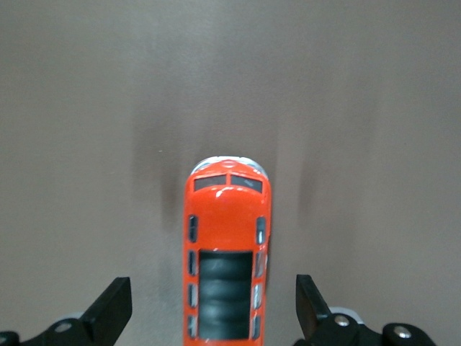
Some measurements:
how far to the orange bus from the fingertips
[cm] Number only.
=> 4.1
